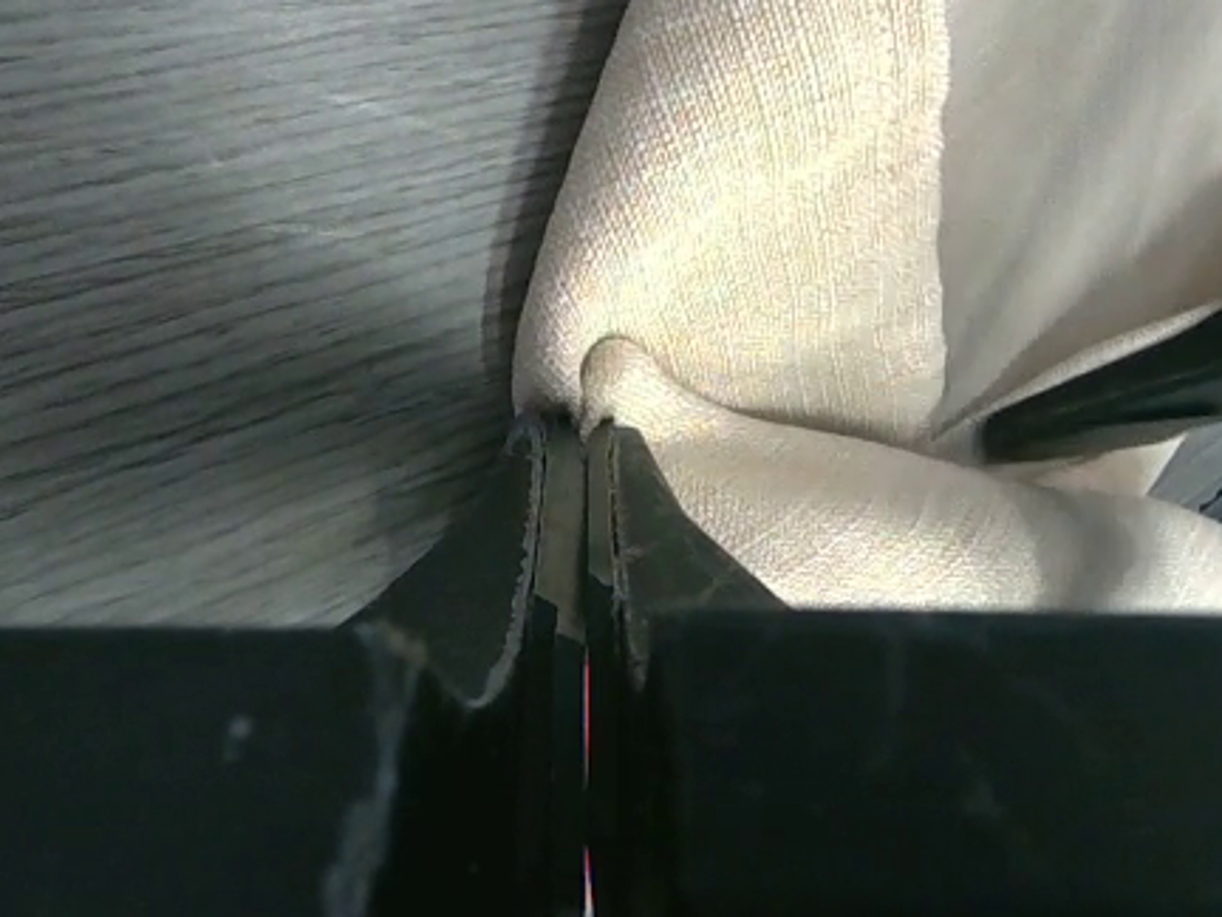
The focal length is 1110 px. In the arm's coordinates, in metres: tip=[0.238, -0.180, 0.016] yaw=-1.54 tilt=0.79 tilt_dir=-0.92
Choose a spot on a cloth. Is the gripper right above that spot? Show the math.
Cloth: at (982, 86)
Where the gripper would land: (554, 430)
Error right in the image ≈ 0.089 m
Error up in the image ≈ 0.034 m
Image right, in the arm's axes = (cos(yaw), sin(yaw)) = (cos(-1.54), sin(-1.54)) = (0.031, -1.000)
Image up, in the arm's axes = (-sin(yaw), cos(yaw)) = (1.000, 0.031)
Move = error right · image right + error up · image up = 0.089 · (0.031, -1.000) + 0.034 · (1.000, 0.031) = (0.037, -0.088) m
New position = tip + move = (0.238, -0.180) + (0.037, -0.088) = (0.275, -0.268) m
Length of the move = √(0.037² + (-0.088)²) = 0.095 m
Lined up (within 0.02 m)? 0.095 ≥ 0.02, so no
